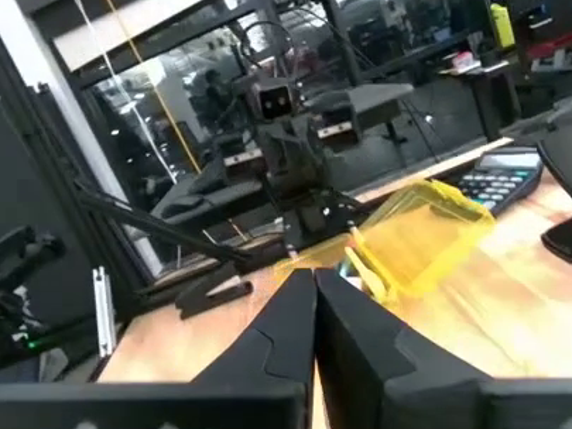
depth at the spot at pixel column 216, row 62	365.5cm.
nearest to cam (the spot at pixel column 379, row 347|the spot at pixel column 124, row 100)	The spot at pixel column 379, row 347.
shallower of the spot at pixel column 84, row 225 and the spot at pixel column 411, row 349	The spot at pixel column 411, row 349.
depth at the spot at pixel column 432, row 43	361.4cm.
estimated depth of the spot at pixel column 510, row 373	36.0cm.
